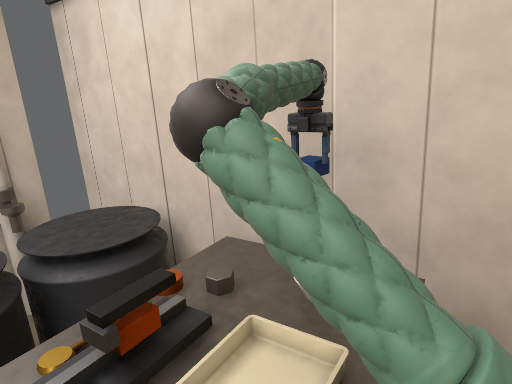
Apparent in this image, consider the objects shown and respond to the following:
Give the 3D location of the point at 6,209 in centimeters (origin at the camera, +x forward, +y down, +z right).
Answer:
(162.3, 8.1, -115.1)

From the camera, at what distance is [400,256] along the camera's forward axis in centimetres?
112.5

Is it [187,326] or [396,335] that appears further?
[187,326]

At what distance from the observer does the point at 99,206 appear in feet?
6.710

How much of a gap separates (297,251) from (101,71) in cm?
168.3

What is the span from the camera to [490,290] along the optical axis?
100.4cm

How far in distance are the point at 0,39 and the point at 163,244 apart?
1.252m

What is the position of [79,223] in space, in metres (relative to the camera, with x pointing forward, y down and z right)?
(1.492, 0.134, -0.748)

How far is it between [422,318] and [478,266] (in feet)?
2.672

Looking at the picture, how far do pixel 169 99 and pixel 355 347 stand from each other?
1.355 metres

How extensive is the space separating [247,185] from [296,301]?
1.959ft

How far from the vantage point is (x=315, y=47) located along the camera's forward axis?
110.1 centimetres

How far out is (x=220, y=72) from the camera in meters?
1.325

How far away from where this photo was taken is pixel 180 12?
1356 millimetres

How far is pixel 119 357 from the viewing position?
0.706 meters

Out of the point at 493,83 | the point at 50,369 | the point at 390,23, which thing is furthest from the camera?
the point at 390,23

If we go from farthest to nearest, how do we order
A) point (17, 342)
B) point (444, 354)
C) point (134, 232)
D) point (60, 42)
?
point (60, 42)
point (134, 232)
point (17, 342)
point (444, 354)

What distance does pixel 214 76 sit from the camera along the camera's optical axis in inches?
52.98

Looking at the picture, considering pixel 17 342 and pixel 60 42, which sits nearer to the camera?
pixel 17 342

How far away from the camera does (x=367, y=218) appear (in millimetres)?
1153

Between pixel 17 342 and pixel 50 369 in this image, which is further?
pixel 17 342

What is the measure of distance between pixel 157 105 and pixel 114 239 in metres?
0.621

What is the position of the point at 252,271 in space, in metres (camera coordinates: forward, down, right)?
(1.074, 0.243, -0.011)
